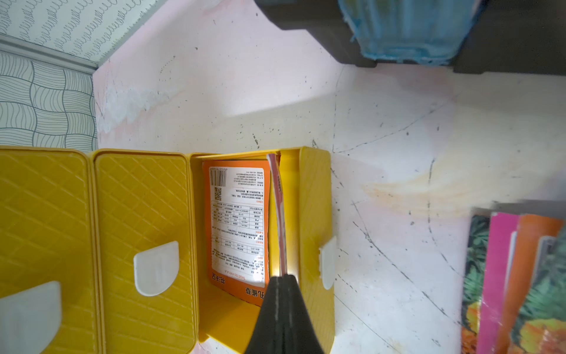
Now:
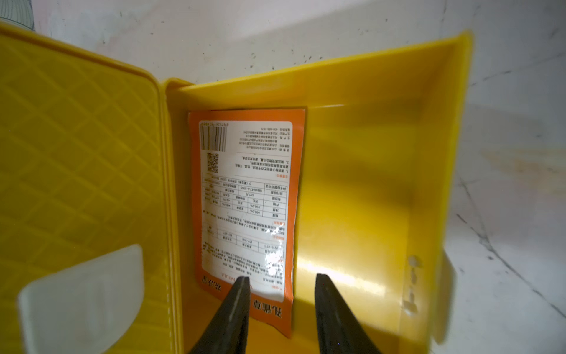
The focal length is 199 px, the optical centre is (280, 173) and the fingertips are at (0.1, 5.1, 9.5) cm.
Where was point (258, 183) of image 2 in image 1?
[245, 206]
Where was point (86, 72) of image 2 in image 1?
[156, 160]
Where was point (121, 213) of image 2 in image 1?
[168, 225]
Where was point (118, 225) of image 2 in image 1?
[167, 231]
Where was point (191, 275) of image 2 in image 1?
[204, 273]
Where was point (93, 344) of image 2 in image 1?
[157, 286]
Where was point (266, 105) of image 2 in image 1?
[248, 158]
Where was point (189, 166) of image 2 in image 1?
[203, 196]
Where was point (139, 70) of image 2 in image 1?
[177, 153]
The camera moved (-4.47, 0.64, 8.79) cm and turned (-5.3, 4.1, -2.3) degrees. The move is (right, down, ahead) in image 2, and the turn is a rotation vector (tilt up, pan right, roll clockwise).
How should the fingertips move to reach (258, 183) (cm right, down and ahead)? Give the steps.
Match in image 1: (245, 206)
Lens distortion: small
Corrected for the turn = (245, 206) rotated by (5.3, -4.1, 2.3) degrees = (230, 186)
Disparity in x = 230 - 258 = -28 px
Pixels from centre = 230 - 280 = -50 px
Depth = (focal length * move right - pixels from centre * move ahead) / disparity = (199 * (-4.47) - (-50) * 8.79) / (-28) = (-889.53 - (-439.5)) / (-28) = -450.03 / (-28) = 16.1 cm
Right of the camera = (x - centre x) * depth / focal length = (258 - 280) * 16.1 / 199 = -1.8 cm
Down from the camera = (y - centre y) * depth / focal length = (183 - 173) * 16.1 / 199 = 0.8 cm
Offset = (right, down, depth) - fingertips = (-1.8, 0.8, 16.1) - (0.1, 5.1, 9.5) = (-1.9, -4.3, 6.6) cm
Would the fingertips close on that exact spot? no
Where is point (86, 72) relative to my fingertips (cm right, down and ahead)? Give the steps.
Match in image 1: (156, 160)
Lens distortion: small, but non-square pixels can throw off triangulation
Estimated depth: about 7.8 cm
Right of the camera: about -7.6 cm
Down from the camera: about -3.7 cm
Offset = (right, down, depth) - fingertips = (-7.6, -3.7, 7.8) - (0.1, 5.1, 9.5) = (-7.7, -8.8, -1.7) cm
Would the fingertips close on that exact spot? no
